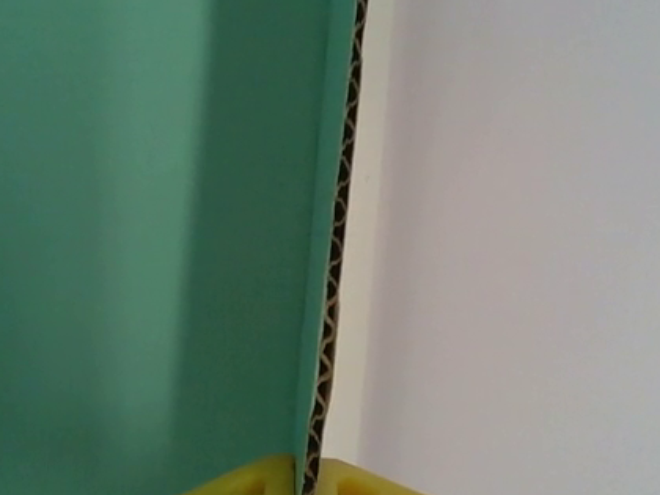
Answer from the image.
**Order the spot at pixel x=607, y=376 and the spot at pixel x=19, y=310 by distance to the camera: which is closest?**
spot at pixel x=19, y=310

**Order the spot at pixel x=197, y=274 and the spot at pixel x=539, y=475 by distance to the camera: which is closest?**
spot at pixel x=197, y=274

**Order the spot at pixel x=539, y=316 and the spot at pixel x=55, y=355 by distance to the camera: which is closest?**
spot at pixel x=55, y=355

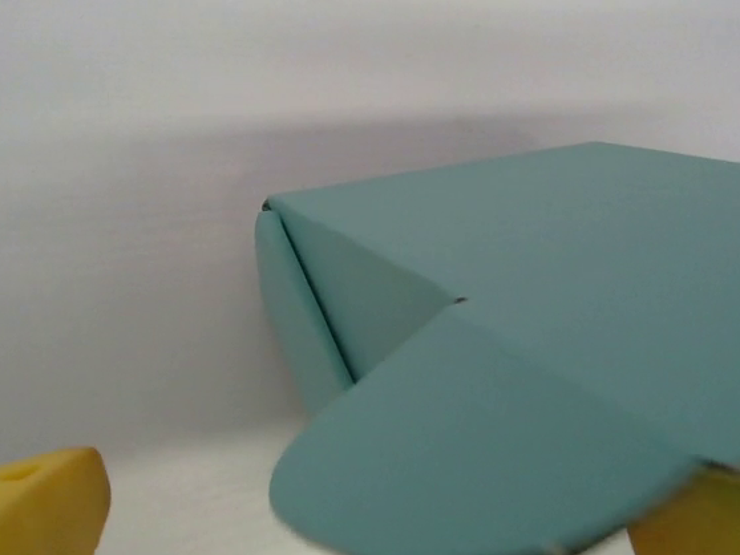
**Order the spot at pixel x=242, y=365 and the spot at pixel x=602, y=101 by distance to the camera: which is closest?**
spot at pixel x=242, y=365

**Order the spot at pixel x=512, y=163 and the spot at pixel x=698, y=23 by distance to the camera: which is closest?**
spot at pixel x=512, y=163

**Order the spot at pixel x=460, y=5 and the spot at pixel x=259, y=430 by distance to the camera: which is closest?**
spot at pixel x=259, y=430

